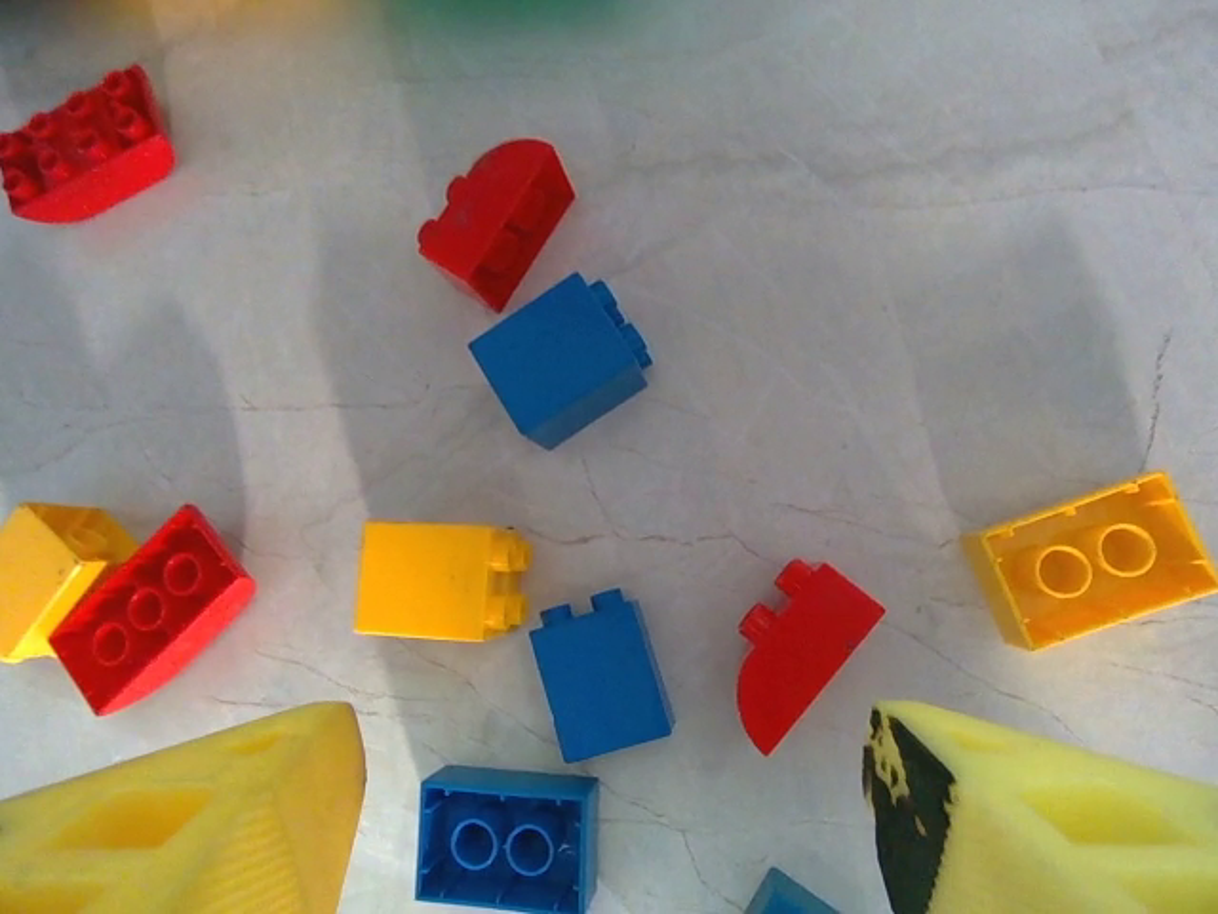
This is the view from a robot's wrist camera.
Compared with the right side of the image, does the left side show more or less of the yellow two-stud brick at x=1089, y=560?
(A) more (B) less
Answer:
(B)
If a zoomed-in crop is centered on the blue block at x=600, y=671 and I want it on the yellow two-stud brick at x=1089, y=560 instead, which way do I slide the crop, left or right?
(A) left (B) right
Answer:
(B)
